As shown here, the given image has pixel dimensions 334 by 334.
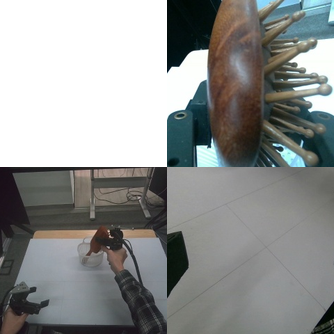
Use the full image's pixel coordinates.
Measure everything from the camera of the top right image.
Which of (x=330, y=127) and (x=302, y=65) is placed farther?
(x=302, y=65)

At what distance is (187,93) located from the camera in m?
0.375

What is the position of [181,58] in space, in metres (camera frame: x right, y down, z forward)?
(-0.606, -0.224, 1.253)

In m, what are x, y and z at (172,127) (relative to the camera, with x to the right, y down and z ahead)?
(-0.035, 0.020, 0.063)

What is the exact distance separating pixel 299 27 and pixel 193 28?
3.067 feet

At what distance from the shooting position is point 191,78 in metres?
0.411

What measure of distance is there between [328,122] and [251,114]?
0.044 metres

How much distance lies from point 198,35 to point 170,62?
361 millimetres

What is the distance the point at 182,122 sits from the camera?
68 mm

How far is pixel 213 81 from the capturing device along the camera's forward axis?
0.058 metres

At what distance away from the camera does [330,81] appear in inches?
10.39

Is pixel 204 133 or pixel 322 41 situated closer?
pixel 204 133

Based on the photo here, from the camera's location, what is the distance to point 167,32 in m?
1.088

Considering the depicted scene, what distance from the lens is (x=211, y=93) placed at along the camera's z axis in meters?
0.059

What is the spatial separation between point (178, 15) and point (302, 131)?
4.420 ft

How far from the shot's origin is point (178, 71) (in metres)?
0.457

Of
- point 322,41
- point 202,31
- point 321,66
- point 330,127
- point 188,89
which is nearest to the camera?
point 330,127

